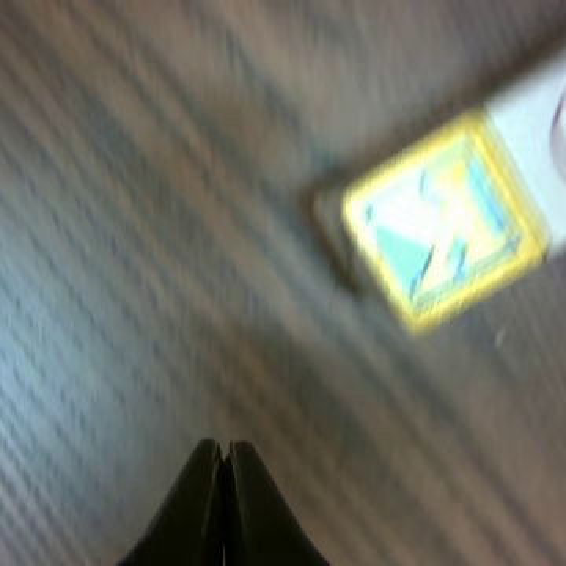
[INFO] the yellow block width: 0.031 meters
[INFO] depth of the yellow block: 0.094 meters
